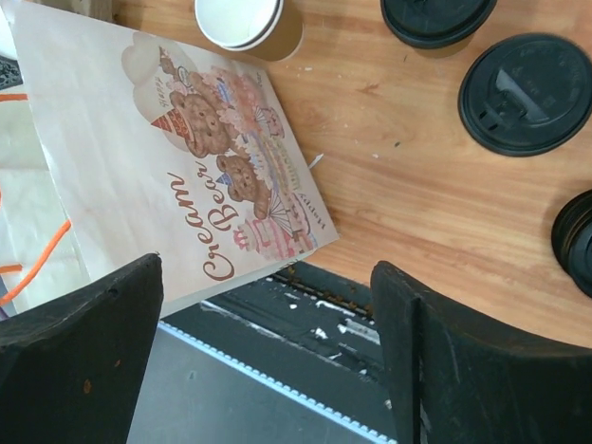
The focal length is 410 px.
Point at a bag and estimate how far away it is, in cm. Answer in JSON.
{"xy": [144, 150], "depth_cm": 27.8}
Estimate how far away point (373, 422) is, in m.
0.448
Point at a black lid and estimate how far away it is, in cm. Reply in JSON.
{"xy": [529, 85], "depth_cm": 29.1}
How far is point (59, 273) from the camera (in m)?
0.287
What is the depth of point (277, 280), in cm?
49.4
